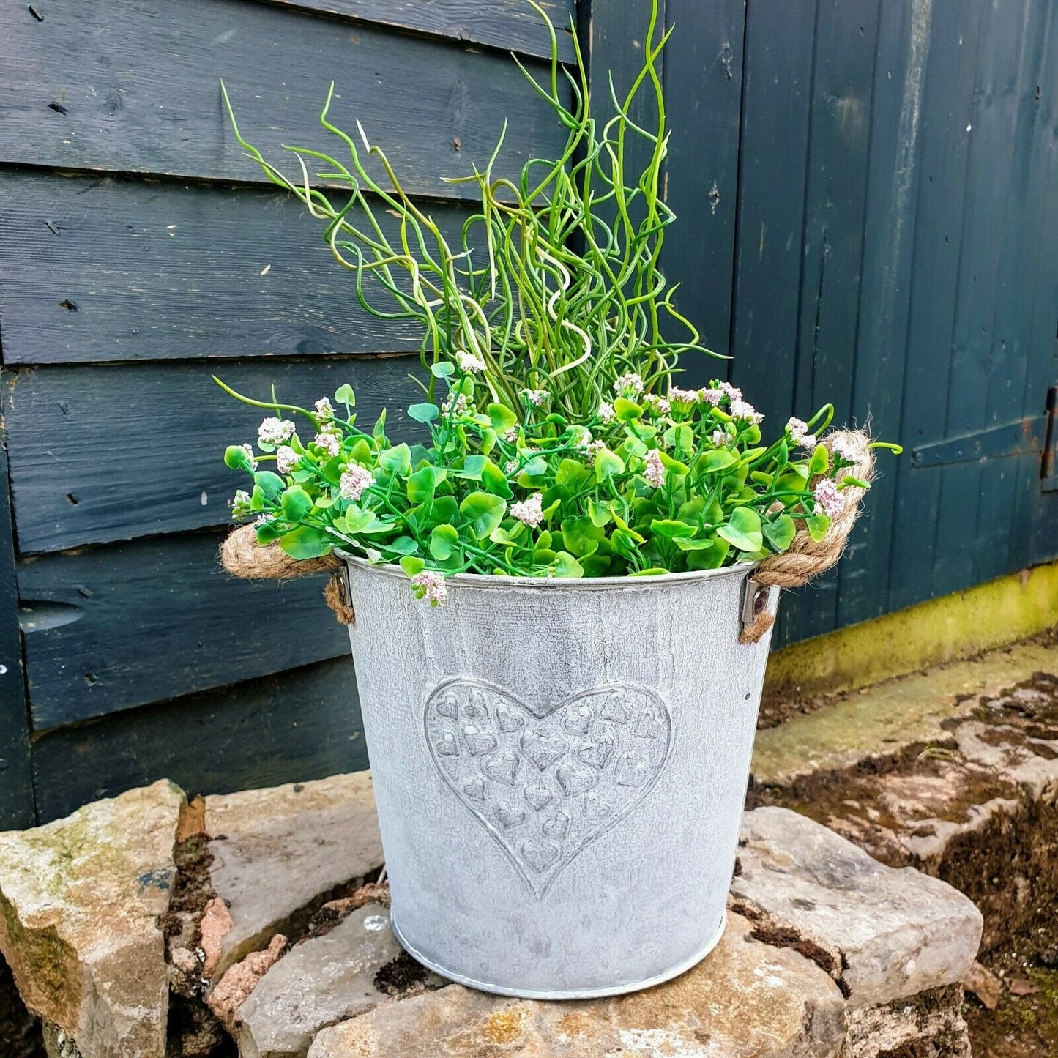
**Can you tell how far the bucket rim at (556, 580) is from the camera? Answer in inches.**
29.9 in.

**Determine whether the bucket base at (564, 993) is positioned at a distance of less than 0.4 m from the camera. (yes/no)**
No.

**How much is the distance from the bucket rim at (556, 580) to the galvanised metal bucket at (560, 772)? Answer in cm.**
10.7 cm.

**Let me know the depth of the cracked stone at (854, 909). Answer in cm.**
95.1 cm.

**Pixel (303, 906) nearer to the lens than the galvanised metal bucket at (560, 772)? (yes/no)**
No.

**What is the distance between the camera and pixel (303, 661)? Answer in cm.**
115.9 cm.

